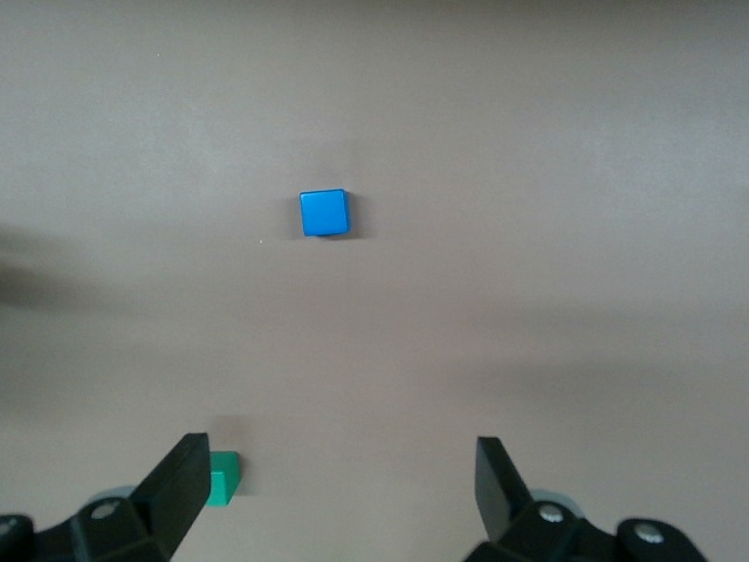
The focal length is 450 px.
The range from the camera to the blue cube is 511 millimetres.
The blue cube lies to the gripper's left.
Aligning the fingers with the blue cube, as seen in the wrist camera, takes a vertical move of 99 millimetres up.
